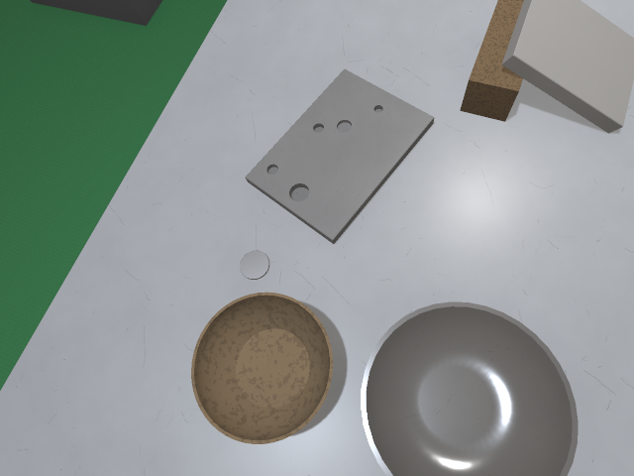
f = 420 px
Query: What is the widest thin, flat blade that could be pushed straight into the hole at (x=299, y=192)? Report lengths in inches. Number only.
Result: 0.6
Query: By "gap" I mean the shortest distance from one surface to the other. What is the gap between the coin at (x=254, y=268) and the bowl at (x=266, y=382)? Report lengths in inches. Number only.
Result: 1.2
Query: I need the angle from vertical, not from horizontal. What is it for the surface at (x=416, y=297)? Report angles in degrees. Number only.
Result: 90
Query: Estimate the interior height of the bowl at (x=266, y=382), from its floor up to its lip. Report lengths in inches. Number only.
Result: 1.2
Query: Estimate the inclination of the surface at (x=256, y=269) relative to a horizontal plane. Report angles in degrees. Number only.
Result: 0
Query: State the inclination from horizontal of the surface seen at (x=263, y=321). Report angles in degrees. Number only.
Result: 49
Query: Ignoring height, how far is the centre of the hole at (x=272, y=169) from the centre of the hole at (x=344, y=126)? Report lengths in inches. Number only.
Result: 2.8
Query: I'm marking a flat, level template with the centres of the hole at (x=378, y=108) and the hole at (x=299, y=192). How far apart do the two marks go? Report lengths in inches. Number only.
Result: 3.9
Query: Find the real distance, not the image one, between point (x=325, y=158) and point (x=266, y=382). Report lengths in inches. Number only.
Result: 7.0
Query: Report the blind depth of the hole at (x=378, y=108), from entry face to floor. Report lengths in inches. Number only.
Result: 0.2
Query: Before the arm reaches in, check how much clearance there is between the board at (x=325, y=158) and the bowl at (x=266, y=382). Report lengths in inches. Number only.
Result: 2.3
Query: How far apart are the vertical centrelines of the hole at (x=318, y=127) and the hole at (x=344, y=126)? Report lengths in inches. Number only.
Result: 0.9
